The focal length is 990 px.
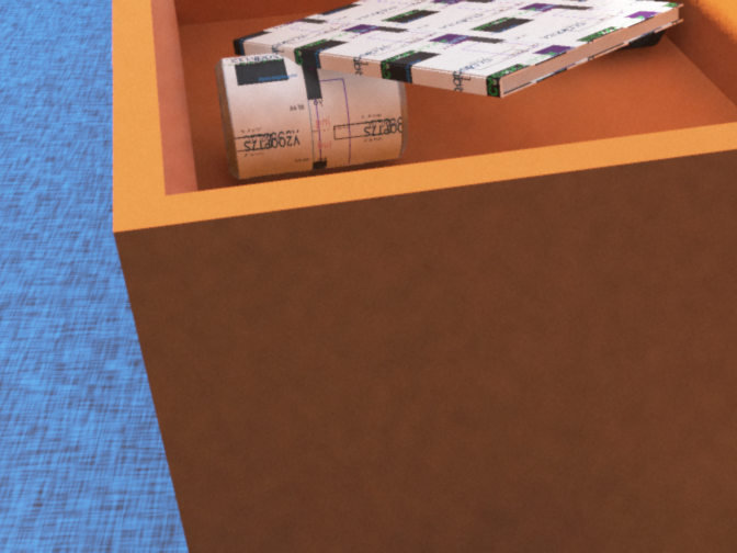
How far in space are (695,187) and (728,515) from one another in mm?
149

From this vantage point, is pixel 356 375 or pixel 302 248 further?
pixel 356 375

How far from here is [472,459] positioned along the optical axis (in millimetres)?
293

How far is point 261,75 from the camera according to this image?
1.921ft

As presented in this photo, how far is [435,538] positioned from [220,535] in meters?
0.07

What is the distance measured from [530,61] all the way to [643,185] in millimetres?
263

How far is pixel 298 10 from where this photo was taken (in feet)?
2.69

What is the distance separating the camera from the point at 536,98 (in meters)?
0.70

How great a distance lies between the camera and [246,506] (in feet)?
0.94

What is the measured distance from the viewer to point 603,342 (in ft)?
0.90

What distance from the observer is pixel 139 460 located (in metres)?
0.46

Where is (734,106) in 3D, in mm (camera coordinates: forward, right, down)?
(686, 257, -119)

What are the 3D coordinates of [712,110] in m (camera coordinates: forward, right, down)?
(0.683, 0.241, -0.116)

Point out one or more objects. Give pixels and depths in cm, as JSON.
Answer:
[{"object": "book", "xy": [462, 40], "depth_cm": 55.0}, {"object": "can", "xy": [306, 116], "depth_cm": 58.5}]

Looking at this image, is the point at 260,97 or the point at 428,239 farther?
the point at 260,97

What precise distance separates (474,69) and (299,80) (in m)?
0.13

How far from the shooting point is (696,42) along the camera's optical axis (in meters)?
0.73
